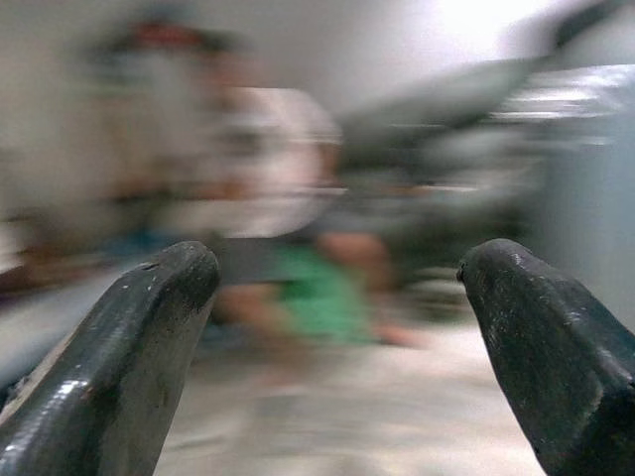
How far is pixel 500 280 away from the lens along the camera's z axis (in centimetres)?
8.3

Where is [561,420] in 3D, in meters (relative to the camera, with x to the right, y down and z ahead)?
(0.039, 0.030, 0.064)

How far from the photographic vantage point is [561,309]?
0.066 m

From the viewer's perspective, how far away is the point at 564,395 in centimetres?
6.3

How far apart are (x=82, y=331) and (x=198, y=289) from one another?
0.028m

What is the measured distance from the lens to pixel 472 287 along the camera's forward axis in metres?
0.096

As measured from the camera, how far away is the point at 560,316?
6.6cm

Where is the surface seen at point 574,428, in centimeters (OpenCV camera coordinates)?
(4.0, 3.0, 6.2)

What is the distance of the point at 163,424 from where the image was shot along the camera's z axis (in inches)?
3.02

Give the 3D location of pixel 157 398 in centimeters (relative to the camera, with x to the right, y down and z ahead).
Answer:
(-2.8, 2.9, 7.0)

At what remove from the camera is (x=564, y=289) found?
70 mm

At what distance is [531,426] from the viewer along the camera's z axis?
72 mm

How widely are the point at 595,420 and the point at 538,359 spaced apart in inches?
0.52

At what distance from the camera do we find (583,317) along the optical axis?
0.207 ft
